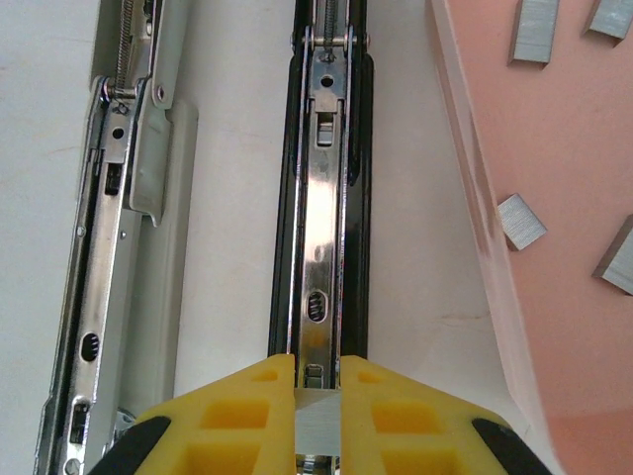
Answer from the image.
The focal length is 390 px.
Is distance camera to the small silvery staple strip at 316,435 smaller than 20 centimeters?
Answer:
Yes.
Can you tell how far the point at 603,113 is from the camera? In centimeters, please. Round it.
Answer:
~14 centimeters.
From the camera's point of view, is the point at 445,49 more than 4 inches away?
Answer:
Yes.
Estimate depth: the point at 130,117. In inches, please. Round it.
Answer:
~5 inches.
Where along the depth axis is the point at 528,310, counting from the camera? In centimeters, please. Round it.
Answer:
~14 centimeters.
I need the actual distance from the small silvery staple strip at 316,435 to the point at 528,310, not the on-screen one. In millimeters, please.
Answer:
~89 millimeters.
